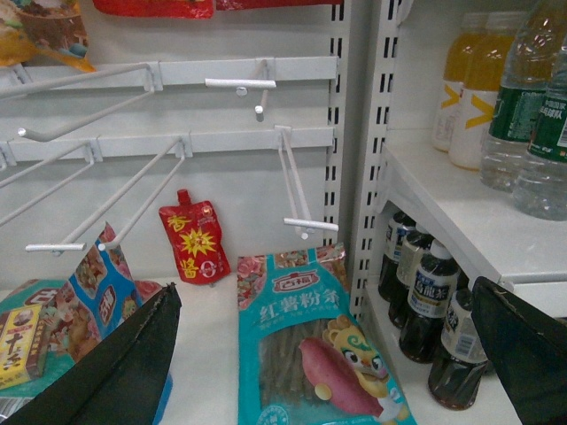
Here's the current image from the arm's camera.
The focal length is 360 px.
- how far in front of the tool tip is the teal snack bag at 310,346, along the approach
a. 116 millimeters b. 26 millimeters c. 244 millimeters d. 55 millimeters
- c.
